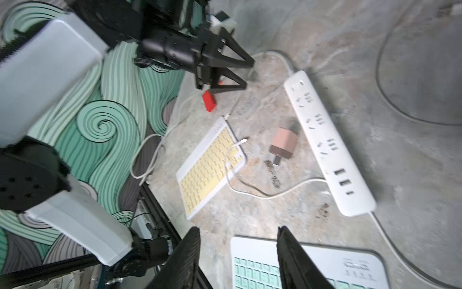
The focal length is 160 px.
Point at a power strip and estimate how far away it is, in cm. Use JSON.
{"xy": [350, 192], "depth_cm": 20.6}
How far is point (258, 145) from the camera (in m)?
0.34
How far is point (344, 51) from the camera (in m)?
0.26
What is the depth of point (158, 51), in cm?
28.3
